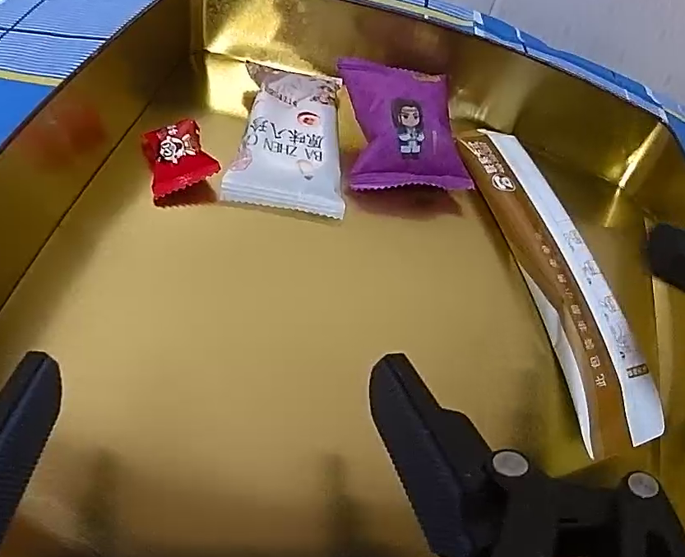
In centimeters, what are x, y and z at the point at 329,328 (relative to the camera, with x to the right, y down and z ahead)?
(-0.4, 1.8, 18.2)

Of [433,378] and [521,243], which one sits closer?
[433,378]

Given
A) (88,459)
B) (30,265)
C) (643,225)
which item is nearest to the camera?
(88,459)

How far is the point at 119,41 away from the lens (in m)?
0.175

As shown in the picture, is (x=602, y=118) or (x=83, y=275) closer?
(x=83, y=275)

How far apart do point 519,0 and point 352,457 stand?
378 mm

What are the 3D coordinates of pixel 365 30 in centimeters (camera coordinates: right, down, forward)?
(1.7, -12.1, 23.1)

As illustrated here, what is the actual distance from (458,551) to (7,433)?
80 mm

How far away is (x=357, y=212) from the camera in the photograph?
0.700 feet

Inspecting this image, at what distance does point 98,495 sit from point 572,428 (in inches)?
6.71

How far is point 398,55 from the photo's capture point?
239mm

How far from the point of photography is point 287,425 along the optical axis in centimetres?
15.9

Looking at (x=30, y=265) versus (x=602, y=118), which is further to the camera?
(x=602, y=118)

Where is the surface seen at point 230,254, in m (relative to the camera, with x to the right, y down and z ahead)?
(-0.043, -0.009, 0.189)

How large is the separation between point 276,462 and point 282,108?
14.9 centimetres

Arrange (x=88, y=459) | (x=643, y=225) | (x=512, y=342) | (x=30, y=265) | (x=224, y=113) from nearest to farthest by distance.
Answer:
(x=88, y=459), (x=30, y=265), (x=512, y=342), (x=224, y=113), (x=643, y=225)

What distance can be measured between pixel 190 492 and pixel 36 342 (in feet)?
0.245

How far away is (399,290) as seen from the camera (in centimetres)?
19.7

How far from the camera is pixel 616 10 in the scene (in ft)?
1.137

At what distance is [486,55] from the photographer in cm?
23.0

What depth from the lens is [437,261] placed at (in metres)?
0.208

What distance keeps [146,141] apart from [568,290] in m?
0.185

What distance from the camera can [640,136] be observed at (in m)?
0.238
